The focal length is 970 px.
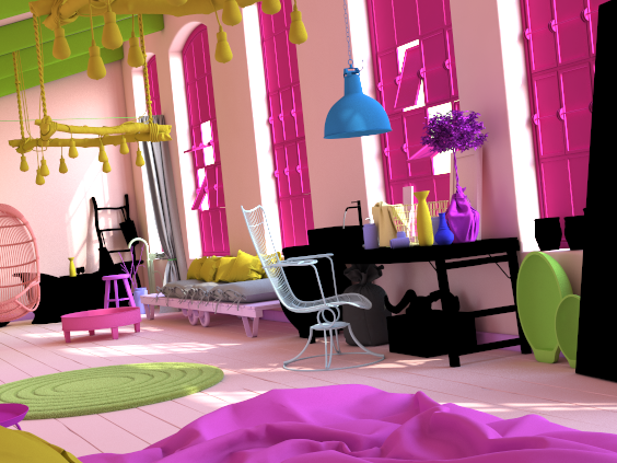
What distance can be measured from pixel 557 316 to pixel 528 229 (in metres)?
0.93

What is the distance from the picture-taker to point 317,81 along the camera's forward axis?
30.6ft

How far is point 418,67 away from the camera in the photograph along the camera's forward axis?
8.21 metres

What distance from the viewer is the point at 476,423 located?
2.73 meters

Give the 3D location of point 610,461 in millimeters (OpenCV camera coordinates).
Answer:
(746, 569, 2441)

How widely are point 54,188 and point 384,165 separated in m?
7.35

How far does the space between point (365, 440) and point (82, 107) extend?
12.6 meters

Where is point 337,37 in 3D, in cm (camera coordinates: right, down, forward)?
(26, -176, 890)

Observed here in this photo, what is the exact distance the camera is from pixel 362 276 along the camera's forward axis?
8002 millimetres

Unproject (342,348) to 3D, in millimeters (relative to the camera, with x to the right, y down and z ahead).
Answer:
(280, 960, 7969)

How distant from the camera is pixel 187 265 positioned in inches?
520

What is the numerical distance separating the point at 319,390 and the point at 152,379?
11.8 feet

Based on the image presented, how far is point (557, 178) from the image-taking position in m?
6.81

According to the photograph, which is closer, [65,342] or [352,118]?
[352,118]

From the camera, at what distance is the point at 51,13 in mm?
5504

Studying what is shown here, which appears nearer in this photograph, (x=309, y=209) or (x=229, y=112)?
(x=309, y=209)

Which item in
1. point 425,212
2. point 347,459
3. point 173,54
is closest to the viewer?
point 347,459

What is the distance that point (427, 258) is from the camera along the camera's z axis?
22.0 feet

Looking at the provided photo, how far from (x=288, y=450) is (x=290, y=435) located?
5.3 inches

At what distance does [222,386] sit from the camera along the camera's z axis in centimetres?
661

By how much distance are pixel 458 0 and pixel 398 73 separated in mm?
1291

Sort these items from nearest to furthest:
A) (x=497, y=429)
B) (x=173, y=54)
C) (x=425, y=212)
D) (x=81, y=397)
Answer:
(x=497, y=429), (x=81, y=397), (x=425, y=212), (x=173, y=54)

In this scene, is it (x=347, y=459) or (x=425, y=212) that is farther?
(x=425, y=212)
